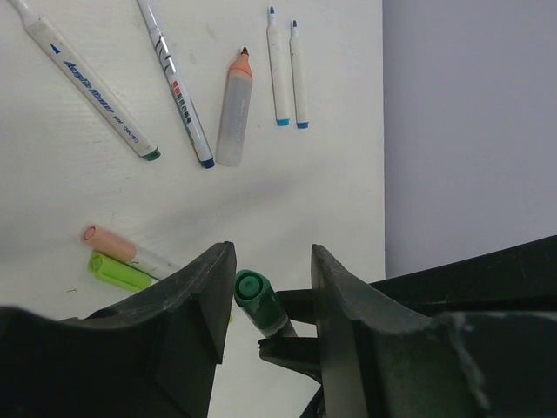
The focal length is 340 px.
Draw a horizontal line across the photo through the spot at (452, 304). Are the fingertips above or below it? The fingertips appear above the spot at (452, 304) in the photo.
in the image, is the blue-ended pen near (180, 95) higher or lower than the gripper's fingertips In the image, the blue-ended pen near (180, 95) appears higher than the gripper's fingertips.
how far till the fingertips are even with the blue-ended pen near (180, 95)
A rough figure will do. Still 0.13 meters.
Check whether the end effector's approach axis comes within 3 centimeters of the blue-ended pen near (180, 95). no
